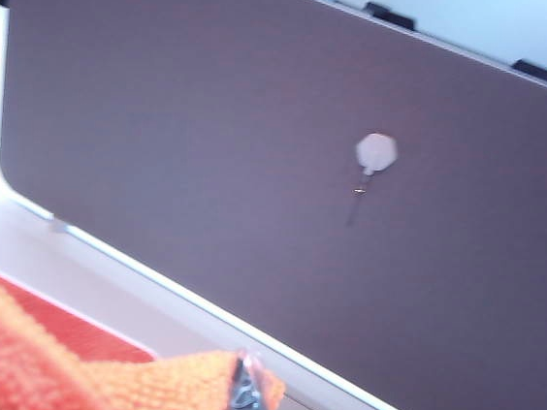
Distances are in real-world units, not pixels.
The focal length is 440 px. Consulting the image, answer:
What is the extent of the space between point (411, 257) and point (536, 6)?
304.8cm

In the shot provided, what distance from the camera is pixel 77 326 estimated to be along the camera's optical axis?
0.160m

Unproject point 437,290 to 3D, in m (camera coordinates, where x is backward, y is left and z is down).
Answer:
(-0.392, -0.145, 0.075)

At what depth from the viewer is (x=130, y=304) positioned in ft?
1.586

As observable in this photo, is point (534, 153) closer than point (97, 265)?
Yes

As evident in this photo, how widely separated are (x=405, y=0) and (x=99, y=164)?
305.2 centimetres

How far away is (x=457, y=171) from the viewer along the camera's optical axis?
353 millimetres

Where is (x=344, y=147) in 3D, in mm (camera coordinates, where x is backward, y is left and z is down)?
(-380, -62, -49)

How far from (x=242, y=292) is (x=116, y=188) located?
180 millimetres

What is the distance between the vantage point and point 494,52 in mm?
2885

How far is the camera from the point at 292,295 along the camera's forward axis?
0.449 metres

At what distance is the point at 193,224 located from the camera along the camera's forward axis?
0.464 metres

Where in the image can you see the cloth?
(92, 392)

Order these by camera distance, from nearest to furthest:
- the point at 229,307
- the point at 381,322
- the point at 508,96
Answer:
the point at 508,96, the point at 381,322, the point at 229,307

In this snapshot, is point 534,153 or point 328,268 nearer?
point 534,153

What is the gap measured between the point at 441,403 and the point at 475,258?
15.7 cm

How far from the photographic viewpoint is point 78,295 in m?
0.470

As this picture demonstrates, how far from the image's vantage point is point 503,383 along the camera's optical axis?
1.308 feet
